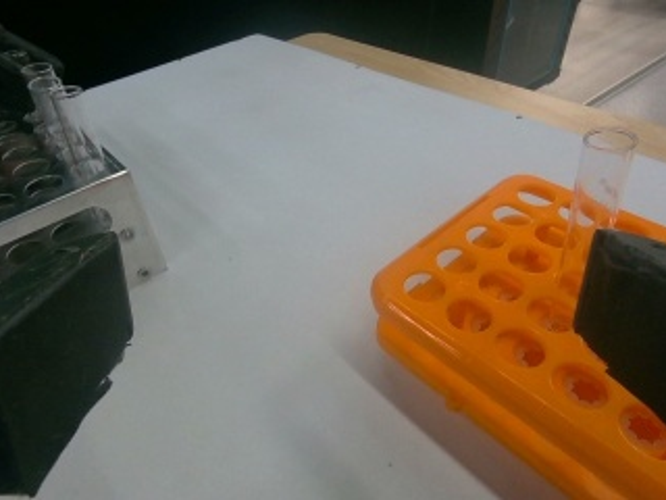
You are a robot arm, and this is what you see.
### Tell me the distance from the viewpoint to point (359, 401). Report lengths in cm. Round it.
21

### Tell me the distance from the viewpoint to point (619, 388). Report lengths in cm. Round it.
15

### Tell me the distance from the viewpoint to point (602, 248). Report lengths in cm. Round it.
8

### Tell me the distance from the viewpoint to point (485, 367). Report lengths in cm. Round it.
17

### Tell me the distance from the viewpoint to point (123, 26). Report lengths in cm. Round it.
78

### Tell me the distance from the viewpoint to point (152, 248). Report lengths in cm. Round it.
27

